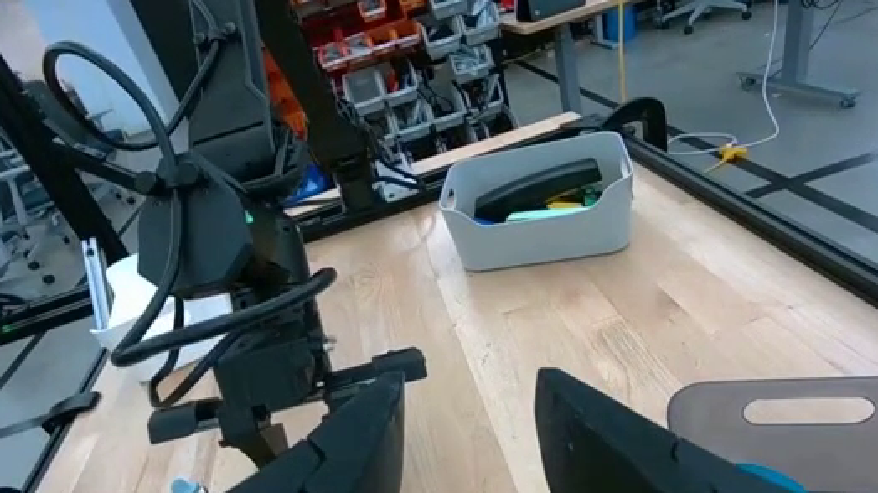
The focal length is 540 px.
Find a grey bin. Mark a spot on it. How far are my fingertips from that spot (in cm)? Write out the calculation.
Where the fingertips would meet: pixel (469, 390), depth ≈ 10.9 cm
Grey bin: pixel (587, 233), depth ≈ 54.0 cm
Forward = object depth - fingertip depth = 54.0 - 10.9 = 43.1 cm
Right of the fingertips ≈ 16.0 cm
Down from the fingertips ≈ -8.2 cm
Straight-line distance = sqrt(forward^2 + right^2 + down^2) = sqrt(43.1^2 + 16.0^2 + (-8.2)^2) = 46.7 cm
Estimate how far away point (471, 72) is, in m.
2.250
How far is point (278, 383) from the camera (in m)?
0.299
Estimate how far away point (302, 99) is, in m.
0.636
